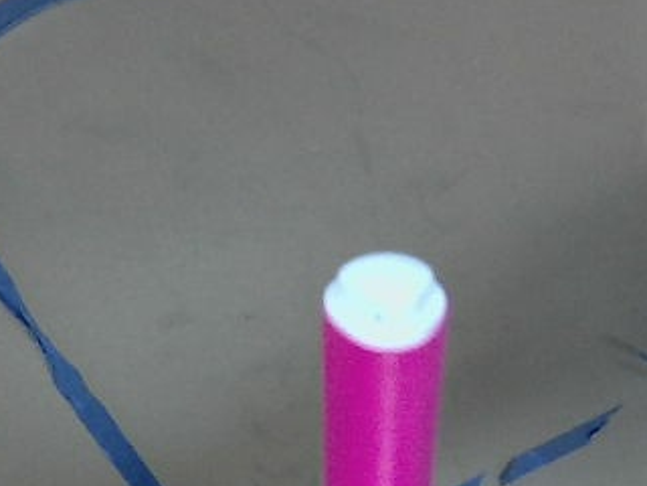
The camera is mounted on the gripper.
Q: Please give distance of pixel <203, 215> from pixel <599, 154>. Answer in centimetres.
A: 13.6 cm.
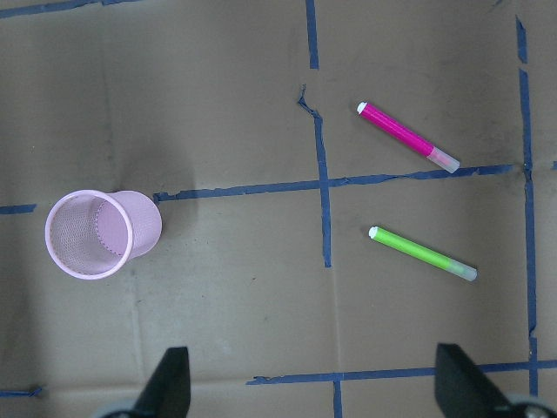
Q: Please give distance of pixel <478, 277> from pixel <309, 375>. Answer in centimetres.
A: 23.7 cm.
